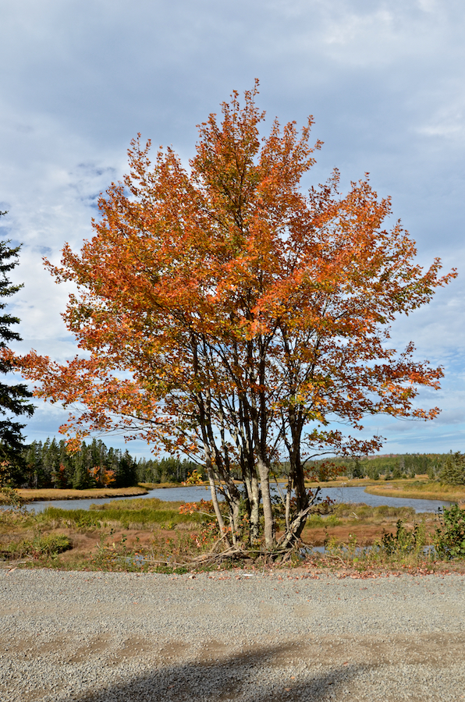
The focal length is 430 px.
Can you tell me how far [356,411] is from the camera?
925cm

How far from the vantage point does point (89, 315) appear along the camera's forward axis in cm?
978

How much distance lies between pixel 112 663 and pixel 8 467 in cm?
1687

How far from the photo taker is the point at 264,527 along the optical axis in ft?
31.0

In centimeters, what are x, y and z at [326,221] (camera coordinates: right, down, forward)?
(212, -292, 967)

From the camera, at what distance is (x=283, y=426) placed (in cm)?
973

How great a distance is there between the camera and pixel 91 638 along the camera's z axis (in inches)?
191

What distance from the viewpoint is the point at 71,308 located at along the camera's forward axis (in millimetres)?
9836

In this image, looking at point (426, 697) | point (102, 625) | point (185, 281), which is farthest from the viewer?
point (185, 281)

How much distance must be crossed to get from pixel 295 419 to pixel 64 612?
585 cm

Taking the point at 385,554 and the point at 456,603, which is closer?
the point at 456,603

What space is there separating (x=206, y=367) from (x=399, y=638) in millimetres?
6010

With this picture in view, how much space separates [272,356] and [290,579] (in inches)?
181

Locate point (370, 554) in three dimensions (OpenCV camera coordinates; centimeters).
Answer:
(305, 451, 953)

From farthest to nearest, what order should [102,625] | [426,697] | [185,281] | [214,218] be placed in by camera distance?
[214,218] > [185,281] > [102,625] > [426,697]

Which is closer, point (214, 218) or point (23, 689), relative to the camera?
point (23, 689)

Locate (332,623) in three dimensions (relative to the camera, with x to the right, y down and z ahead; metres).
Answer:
(1.23, 3.35, 5.27)

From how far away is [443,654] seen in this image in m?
4.37

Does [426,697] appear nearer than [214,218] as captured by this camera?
Yes

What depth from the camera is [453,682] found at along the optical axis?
378 cm

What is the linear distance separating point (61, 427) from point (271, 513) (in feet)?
16.3

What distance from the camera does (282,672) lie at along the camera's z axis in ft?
13.0

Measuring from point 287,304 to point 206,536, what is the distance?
234 inches
